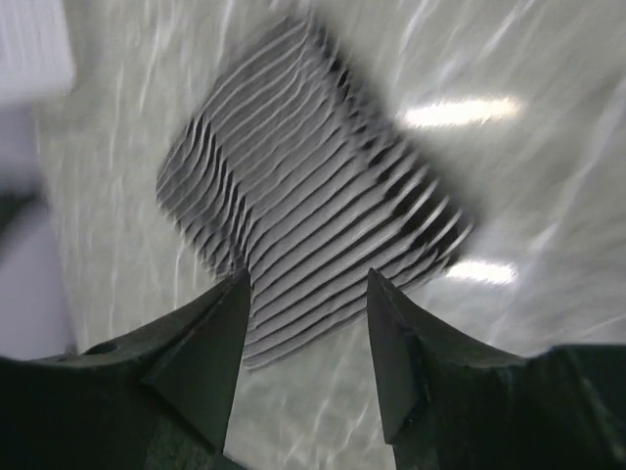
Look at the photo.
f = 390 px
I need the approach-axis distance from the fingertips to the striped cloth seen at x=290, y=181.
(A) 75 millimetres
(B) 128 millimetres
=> B
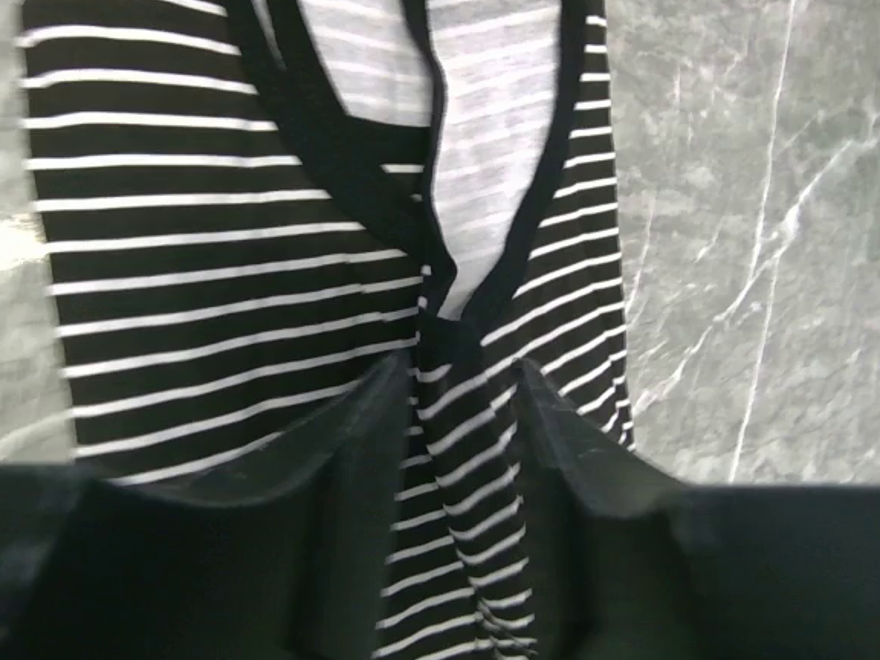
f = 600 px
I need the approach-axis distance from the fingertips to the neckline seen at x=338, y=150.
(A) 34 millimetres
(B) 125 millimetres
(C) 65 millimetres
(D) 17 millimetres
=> C
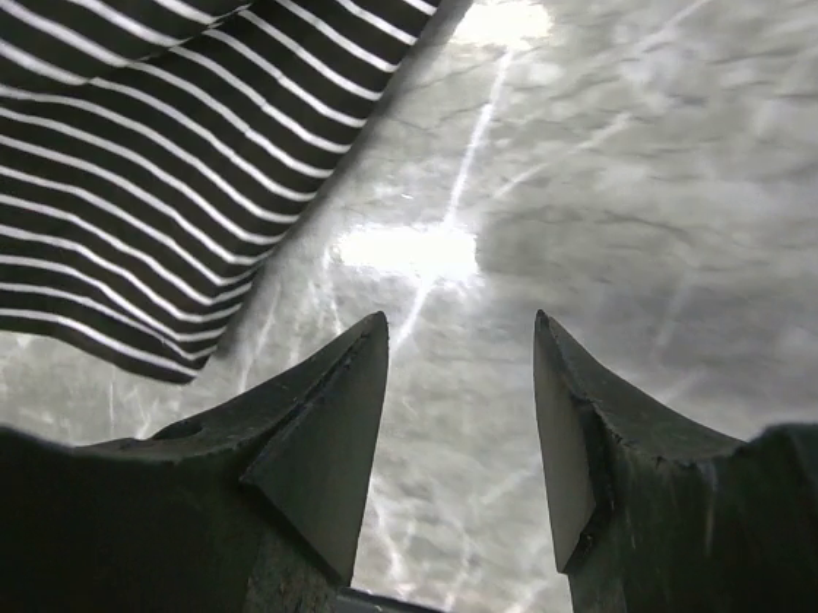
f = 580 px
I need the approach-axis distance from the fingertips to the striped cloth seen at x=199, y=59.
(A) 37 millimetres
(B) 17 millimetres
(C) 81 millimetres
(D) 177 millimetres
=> C
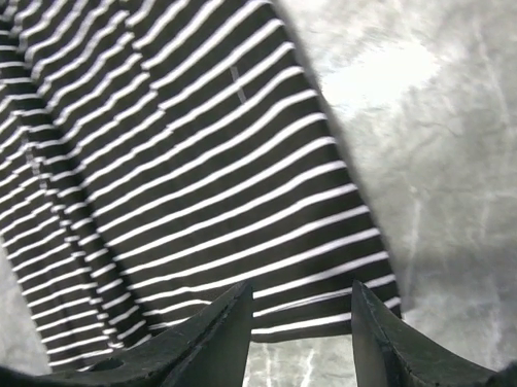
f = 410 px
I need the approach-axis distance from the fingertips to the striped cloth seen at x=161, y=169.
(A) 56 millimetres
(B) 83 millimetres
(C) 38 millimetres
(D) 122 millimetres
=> B
